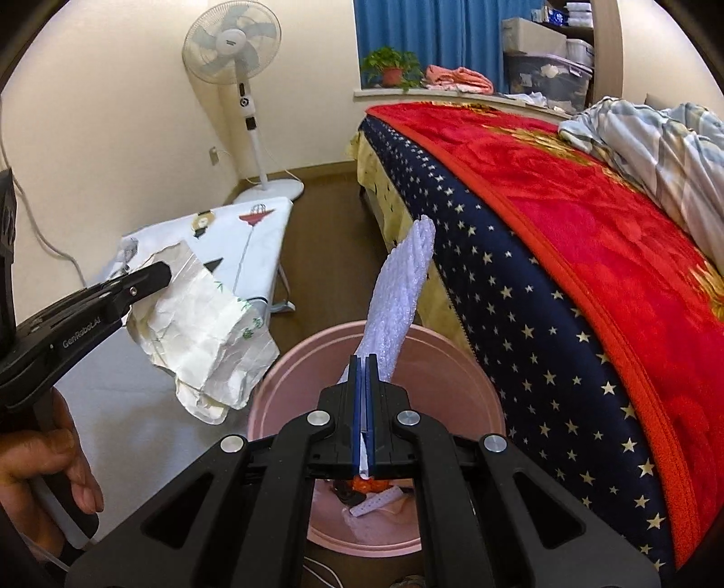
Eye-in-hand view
| the wrapper at (204, 330) distance to camera | 17.7 centimeters |
| nearer to lens (the pale lavender foam sheet at (403, 290) / the spot at pixel (159, 119)) | The pale lavender foam sheet at (403, 290) |
| range to the pink bin at (480, 376) | 26.1 centimeters |
| the bed at (566, 217) depth estimate | 21.3 centimeters |
| the spot at pixel (388, 281) depth estimate | 16.5 centimeters |
| the spot at pixel (324, 469) observed depth | 6.4 centimeters |
